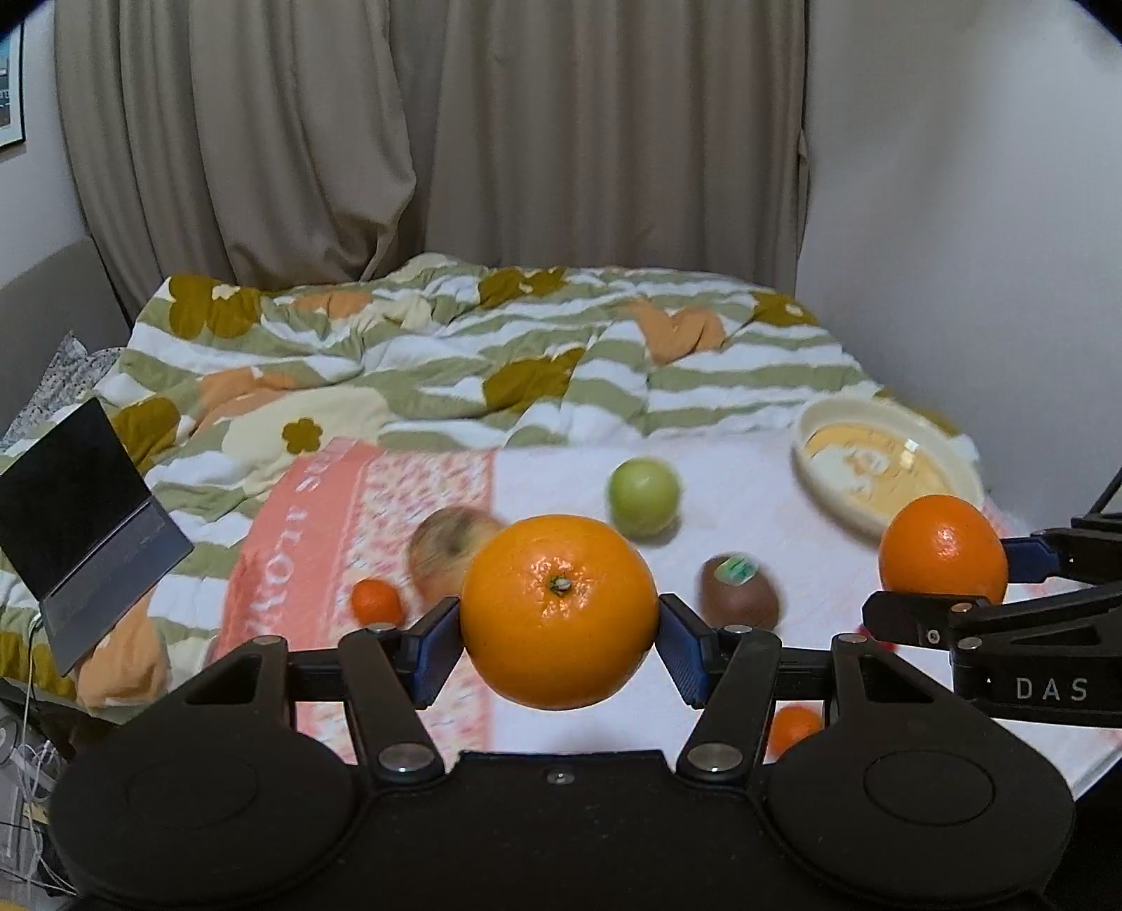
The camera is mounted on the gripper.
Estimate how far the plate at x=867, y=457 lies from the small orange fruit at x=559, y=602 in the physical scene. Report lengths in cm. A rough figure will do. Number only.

44

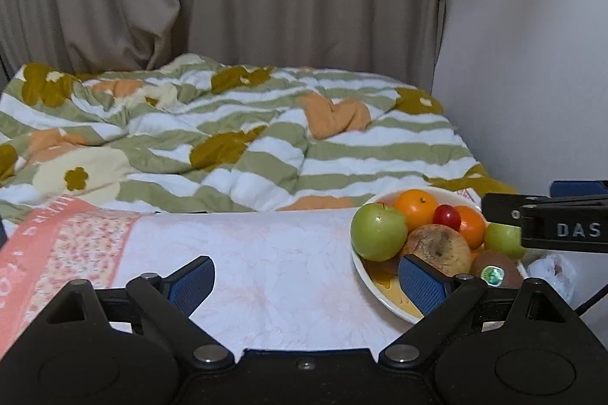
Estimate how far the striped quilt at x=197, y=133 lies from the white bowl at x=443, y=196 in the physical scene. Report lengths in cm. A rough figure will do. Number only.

65

